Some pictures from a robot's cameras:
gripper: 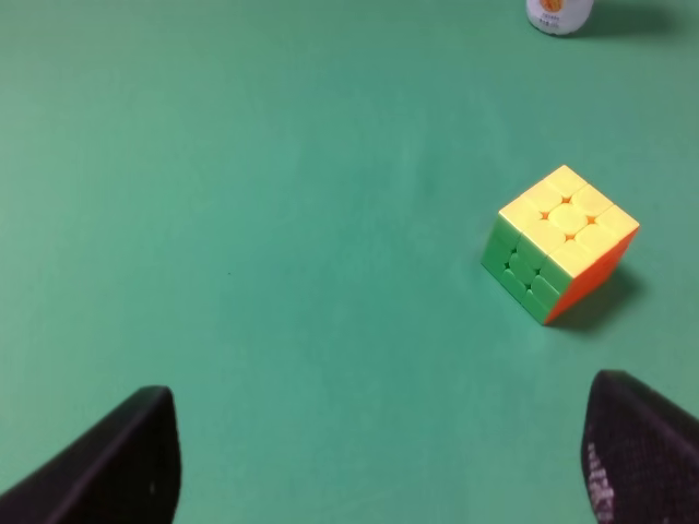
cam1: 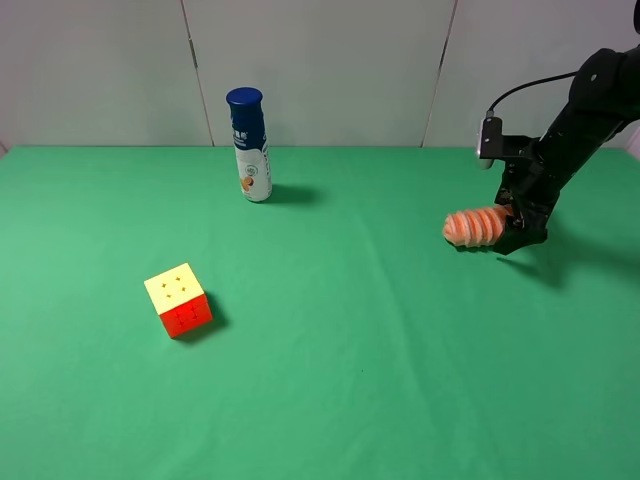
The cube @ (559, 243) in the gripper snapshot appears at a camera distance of 32.4 centimeters.
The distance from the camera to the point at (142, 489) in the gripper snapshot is 9.4 centimeters.
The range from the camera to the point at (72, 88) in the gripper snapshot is 45.6 centimeters.
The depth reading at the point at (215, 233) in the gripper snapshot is 39.3 centimeters.
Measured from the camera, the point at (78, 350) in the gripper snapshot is 34.7 centimeters away.
